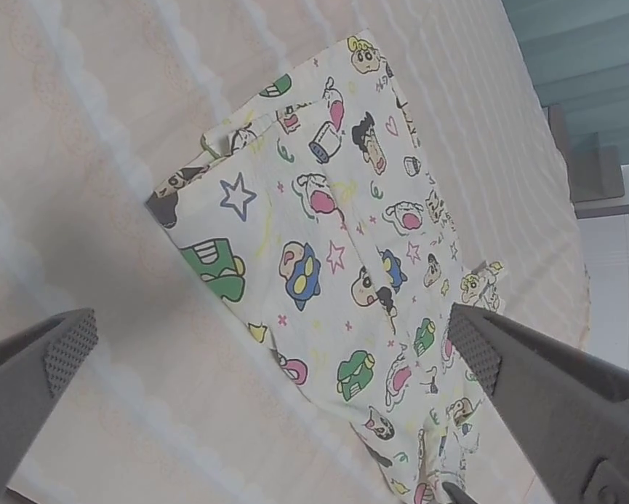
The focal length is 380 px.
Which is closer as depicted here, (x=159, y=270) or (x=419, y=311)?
(x=159, y=270)

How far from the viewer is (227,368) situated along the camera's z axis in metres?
0.253

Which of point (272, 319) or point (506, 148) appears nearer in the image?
point (272, 319)

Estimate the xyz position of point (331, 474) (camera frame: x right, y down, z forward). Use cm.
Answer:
(1.8, 20.6, 34.3)

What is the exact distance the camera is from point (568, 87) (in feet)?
4.566

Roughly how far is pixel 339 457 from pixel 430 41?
54.0 centimetres

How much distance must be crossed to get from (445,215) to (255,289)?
0.321m

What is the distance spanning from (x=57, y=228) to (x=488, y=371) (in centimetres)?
19.0

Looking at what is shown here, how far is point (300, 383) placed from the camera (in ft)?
0.965

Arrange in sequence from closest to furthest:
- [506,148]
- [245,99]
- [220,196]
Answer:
[220,196]
[245,99]
[506,148]

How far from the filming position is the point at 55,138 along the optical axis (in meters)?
0.161

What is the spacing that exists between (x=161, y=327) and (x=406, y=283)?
26.7cm

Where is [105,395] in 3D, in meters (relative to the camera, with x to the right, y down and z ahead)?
(-0.111, 0.085, 0.194)

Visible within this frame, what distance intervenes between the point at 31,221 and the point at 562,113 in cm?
196.3

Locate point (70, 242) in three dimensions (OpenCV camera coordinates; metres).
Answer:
(-0.124, 0.002, 0.173)

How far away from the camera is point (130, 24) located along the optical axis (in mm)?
181

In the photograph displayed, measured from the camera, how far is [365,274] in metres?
0.351

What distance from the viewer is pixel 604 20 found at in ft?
3.480

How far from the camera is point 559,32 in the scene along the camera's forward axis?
118.6 centimetres

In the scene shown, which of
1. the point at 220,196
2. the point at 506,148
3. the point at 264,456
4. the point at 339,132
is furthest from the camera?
the point at 506,148

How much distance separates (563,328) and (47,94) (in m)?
1.027

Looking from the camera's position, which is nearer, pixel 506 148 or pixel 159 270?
pixel 159 270

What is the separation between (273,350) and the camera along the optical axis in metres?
0.283
